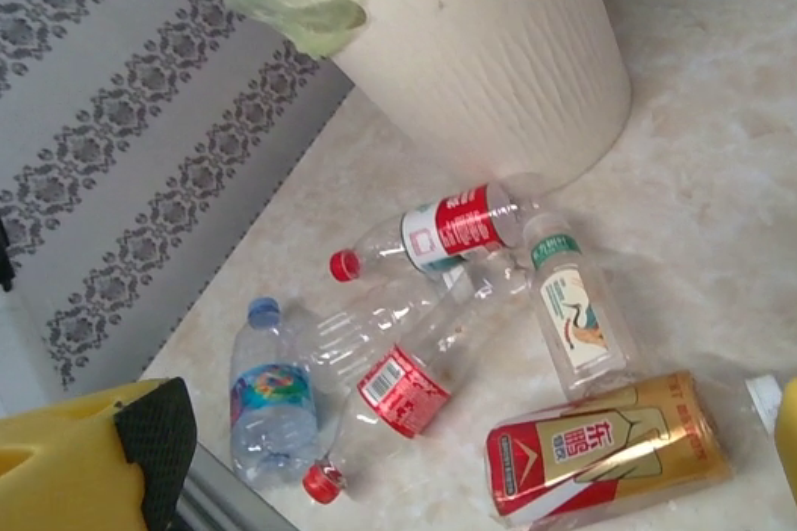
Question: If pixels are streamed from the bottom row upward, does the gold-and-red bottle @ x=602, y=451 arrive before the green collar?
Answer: yes

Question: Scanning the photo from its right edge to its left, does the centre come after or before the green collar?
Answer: after

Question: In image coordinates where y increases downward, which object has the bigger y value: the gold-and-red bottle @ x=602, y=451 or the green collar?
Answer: the gold-and-red bottle

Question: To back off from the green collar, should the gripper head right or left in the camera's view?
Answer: left

